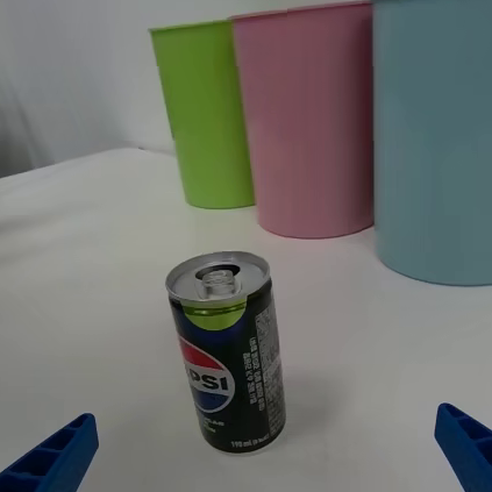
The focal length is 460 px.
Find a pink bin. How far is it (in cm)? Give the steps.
Position in the image: (308, 105)
Opposite edges: (301, 8), (325, 236)
Size in pixels = √((325 - 301)² + (236 - 8)²) = 229 px
Physical size ≈ 21.6 cm
Distance = focal length × physical size / size in pixels = 460 × 21.6 / 229 = 43.4 cm
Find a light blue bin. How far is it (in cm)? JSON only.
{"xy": [461, 120], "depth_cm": 32.3}
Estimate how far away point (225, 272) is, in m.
0.23
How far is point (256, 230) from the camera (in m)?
0.54
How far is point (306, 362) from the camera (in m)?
0.32
